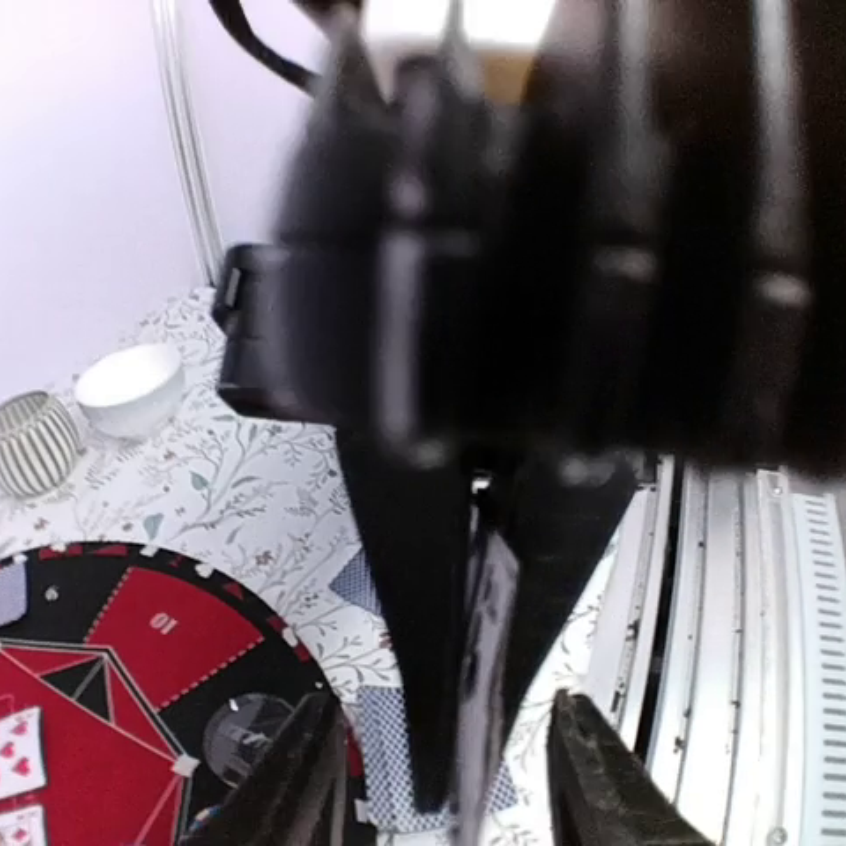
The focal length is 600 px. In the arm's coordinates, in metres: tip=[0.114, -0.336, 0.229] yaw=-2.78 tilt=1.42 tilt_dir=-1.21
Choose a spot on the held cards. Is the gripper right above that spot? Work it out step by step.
Held cards: pixel (483, 670)
Spot straight below the gripper: (446, 719)
Error right in the picture: about 0.006 m
Error up in the picture: about 0.003 m
Picture right, in the arm's axes = (cos(yaw), sin(yaw)) = (cos(-2.78), sin(-2.78)) = (-0.935, -0.354)
Picture up, in the arm's axes = (-sin(yaw), cos(yaw)) = (0.354, -0.935)
Move = error right * picture right + error up * picture up = 0.006 * (-0.935, -0.354) + 0.003 * (0.354, -0.935) = (-0.005, -0.005) m
New position = tip + move = (0.114, -0.336) + (-0.005, -0.005) = (0.109, -0.341) m
Distance to move = sqrt((-0.005)^2 + (-0.005)^2) = 0.007 m
Lined up (within 0.02 m)? 0.007 < 0.02, so yes
